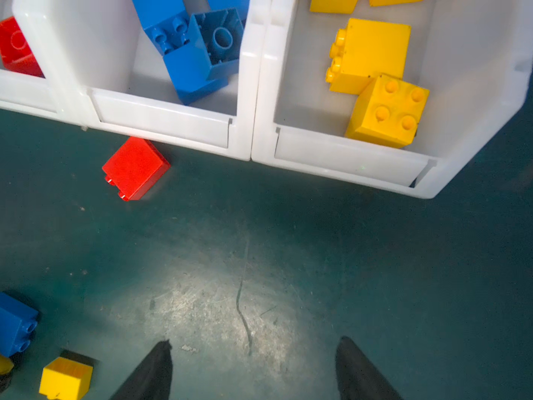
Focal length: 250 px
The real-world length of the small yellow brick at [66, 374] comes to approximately 3.6 cm.
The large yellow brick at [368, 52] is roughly 4.9 cm across.
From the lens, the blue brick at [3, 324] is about 20.2 cm away.
